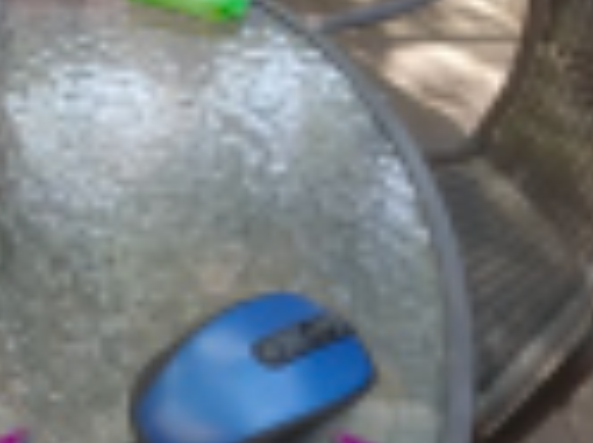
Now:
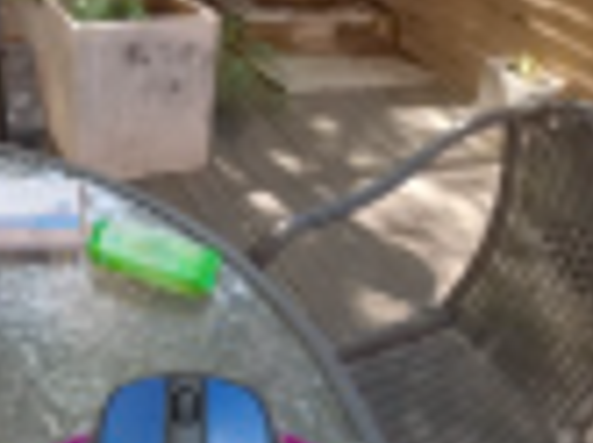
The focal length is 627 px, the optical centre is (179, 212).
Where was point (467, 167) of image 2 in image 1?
[498, 42]
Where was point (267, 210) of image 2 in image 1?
hidden
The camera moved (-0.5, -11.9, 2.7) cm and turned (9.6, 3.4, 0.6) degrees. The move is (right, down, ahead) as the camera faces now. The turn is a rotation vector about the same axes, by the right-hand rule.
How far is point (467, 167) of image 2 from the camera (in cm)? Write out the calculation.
Match in image 1: (498, 42)
Lens distortion: too large to triangulate
Depth by eye ≈ 221.9 cm
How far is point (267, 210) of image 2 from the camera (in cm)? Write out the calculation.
Match in image 1: hidden, so can't triangulate
Depth by eye ≈ 186.1 cm
